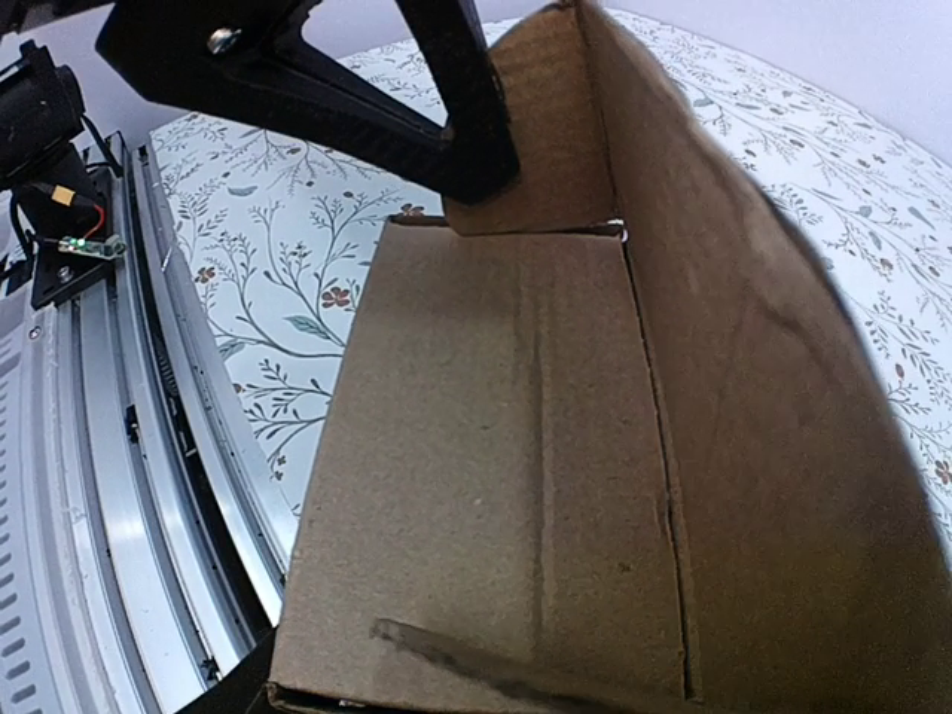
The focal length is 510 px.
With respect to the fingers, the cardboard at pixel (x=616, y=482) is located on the right.
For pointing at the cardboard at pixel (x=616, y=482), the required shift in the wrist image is up.
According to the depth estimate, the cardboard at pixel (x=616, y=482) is 2.9 inches from the camera.
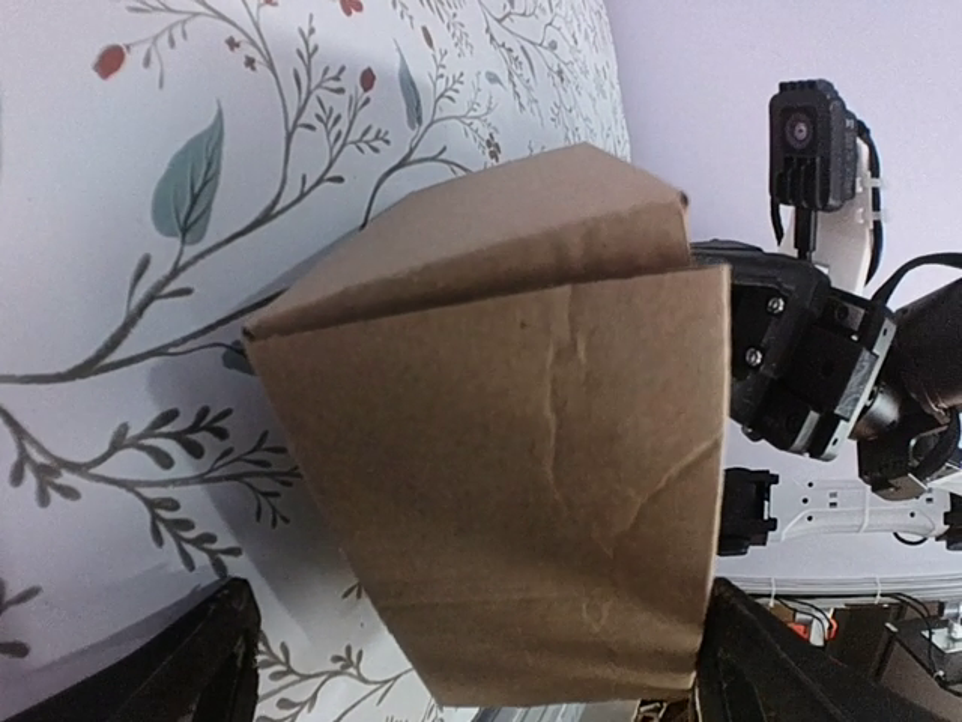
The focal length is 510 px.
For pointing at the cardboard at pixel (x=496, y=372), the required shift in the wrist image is up.
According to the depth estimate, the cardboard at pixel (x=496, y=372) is 2.4 inches from the camera.
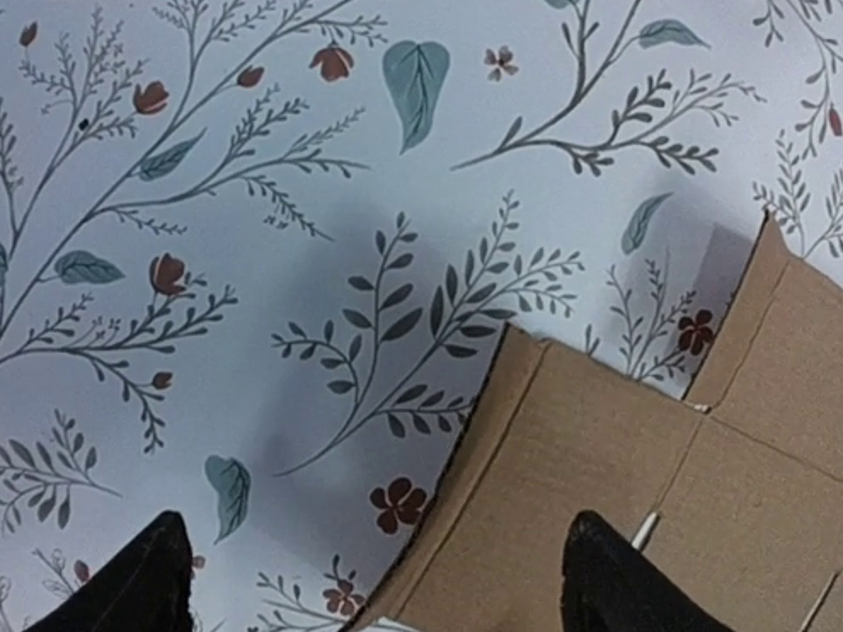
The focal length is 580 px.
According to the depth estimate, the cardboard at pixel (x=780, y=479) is 6.2 inches from the camera.
